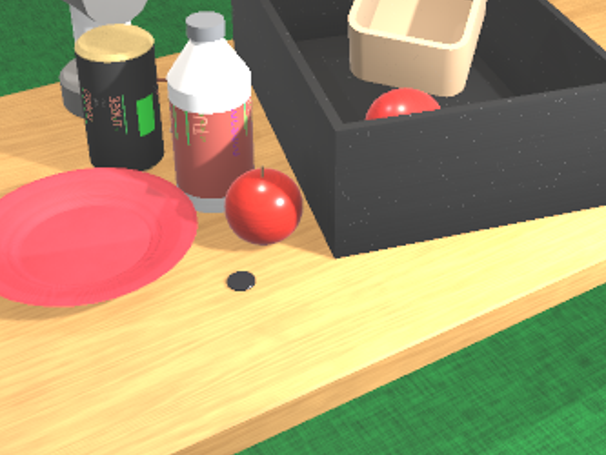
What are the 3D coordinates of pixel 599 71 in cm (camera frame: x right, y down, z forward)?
(25.3, -13.2, 83.3)

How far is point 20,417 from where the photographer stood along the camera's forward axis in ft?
2.250

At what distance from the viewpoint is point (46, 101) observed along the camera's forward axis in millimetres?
1011

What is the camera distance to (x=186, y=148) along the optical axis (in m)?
0.825

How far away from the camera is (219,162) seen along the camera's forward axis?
82.8 cm

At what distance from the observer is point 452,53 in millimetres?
825

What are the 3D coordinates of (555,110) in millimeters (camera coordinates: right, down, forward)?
(200, -92, 779)

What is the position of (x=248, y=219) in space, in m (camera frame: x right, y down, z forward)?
(-0.042, -0.007, 0.788)

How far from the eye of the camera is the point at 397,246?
0.818 metres

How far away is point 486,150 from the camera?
784 mm

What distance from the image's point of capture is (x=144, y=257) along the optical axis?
805 millimetres

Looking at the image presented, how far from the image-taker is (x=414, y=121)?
748 millimetres
